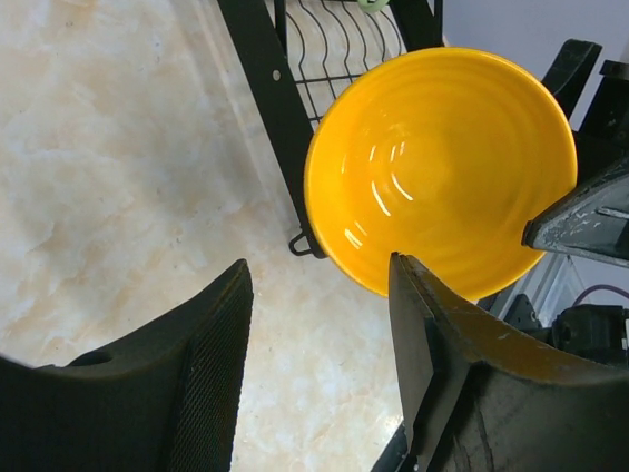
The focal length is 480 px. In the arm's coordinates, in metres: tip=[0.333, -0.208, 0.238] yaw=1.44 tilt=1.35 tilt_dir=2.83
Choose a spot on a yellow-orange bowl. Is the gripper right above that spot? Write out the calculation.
Yellow-orange bowl: at (441, 160)
Where the gripper would land: (99, 341)
Gap right in the picture: about 0.089 m
Gap up in the picture: about 0.076 m
Picture right, in the arm's axes = (cos(yaw), sin(yaw)) = (cos(1.44), sin(1.44)) = (0.130, 0.991)
Picture up, in the arm's axes = (-sin(yaw), cos(yaw)) = (-0.991, 0.130)
Move = gap right * picture right + gap up * picture up = 0.089 * (0.130, 0.991) + 0.076 * (-0.991, 0.130) = (-0.064, 0.098) m
Goal = tip + move = (0.333, -0.208) + (-0.064, 0.098) = (0.269, -0.110) m
Length of the move = sqrt((-0.064)^2 + 0.098^2) = 0.117 m
Lined up (within 0.02 m)? 0.117 >= 0.02, so no
